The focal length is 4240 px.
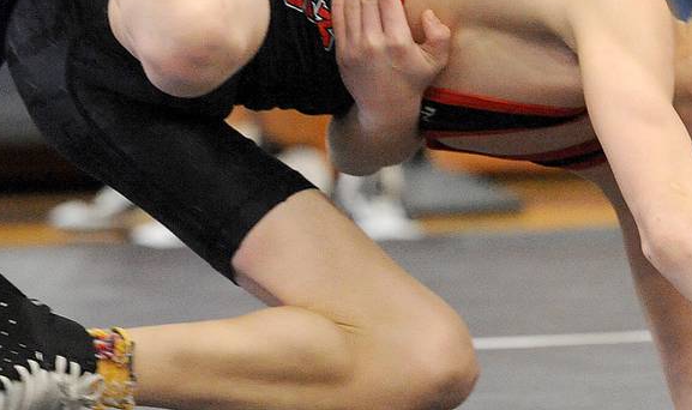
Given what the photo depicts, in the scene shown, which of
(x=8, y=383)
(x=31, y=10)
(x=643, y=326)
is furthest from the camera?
(x=643, y=326)

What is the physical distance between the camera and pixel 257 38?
4.27m

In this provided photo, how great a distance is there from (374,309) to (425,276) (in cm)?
332

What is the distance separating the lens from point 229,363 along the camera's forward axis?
13.9 ft

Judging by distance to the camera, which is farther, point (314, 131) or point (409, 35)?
point (314, 131)

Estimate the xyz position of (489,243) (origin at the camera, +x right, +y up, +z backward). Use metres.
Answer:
(0.29, -0.08, -8.56)

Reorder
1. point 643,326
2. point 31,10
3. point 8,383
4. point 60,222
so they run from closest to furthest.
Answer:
point 8,383 → point 31,10 → point 643,326 → point 60,222

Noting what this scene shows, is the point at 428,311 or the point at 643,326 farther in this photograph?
the point at 643,326

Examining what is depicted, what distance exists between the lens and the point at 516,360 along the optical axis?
606 centimetres

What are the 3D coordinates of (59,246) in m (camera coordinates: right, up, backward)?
(-0.59, -0.08, -8.65)

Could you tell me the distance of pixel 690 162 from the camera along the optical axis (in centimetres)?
409

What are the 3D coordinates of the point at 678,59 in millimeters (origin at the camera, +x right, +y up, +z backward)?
(353, 155, -4508)

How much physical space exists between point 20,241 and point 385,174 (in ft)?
2.72

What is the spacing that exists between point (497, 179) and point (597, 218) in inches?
46.3

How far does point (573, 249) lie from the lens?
836 centimetres

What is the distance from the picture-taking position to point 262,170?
4.60m

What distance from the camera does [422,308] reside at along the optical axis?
4433mm

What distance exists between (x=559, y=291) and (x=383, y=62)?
2.88 meters

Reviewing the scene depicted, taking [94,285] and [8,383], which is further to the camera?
[94,285]

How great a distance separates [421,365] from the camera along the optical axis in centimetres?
437

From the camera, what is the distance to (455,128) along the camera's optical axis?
4731 mm

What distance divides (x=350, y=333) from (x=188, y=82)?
1.08ft

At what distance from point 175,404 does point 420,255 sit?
13.2ft
